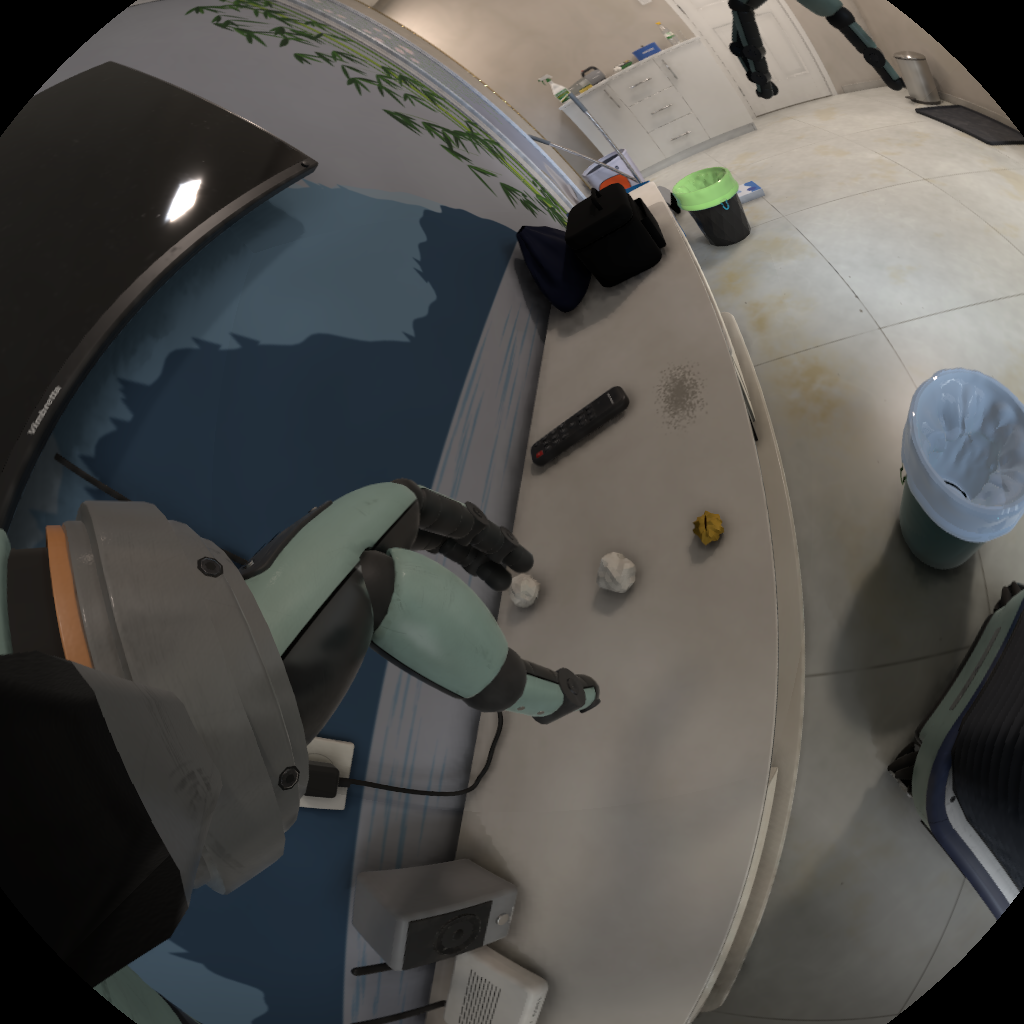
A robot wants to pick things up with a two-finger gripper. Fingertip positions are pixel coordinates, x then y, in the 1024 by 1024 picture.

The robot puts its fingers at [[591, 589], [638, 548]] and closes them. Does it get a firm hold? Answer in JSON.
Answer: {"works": true}

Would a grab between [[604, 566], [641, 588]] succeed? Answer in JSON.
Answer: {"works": true}

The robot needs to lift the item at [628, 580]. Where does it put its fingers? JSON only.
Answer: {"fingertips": [[612, 602], [626, 546]]}

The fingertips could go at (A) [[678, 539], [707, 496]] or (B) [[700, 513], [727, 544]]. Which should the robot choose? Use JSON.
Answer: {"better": "B", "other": "misses"}

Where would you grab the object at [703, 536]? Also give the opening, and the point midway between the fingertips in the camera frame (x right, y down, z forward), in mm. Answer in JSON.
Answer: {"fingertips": [[691, 546], [731, 516]], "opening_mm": 51, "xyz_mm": [198, 19, 344]}

